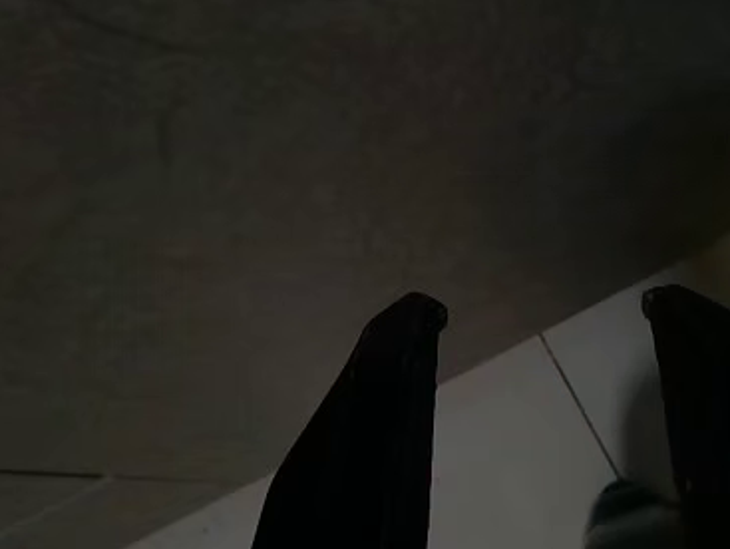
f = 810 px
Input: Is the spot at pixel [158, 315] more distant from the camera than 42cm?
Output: no
